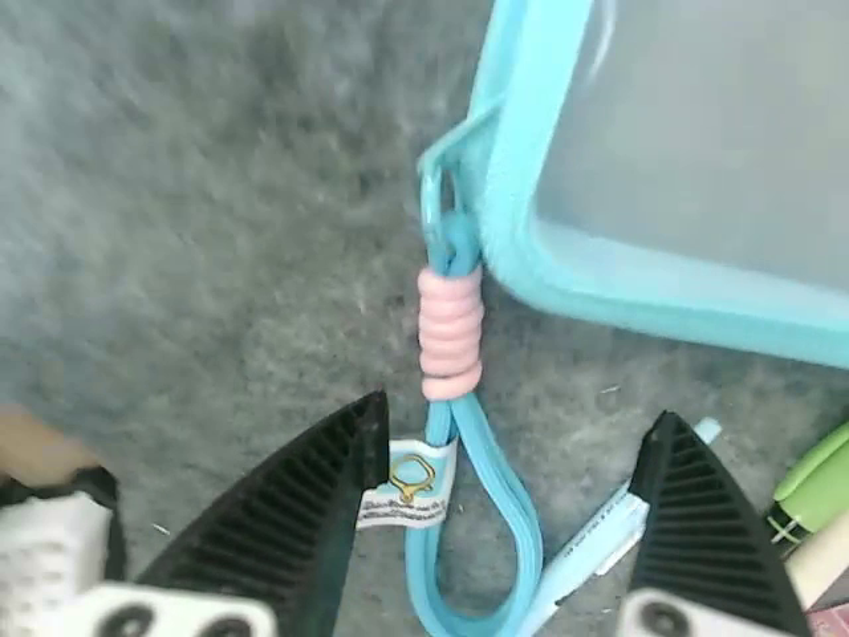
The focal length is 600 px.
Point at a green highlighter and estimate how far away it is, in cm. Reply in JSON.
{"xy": [815, 485], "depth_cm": 16.6}
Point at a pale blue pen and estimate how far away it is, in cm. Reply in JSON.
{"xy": [597, 530], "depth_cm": 17.8}
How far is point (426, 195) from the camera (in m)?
0.136
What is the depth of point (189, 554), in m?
0.084
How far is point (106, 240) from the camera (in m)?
0.150
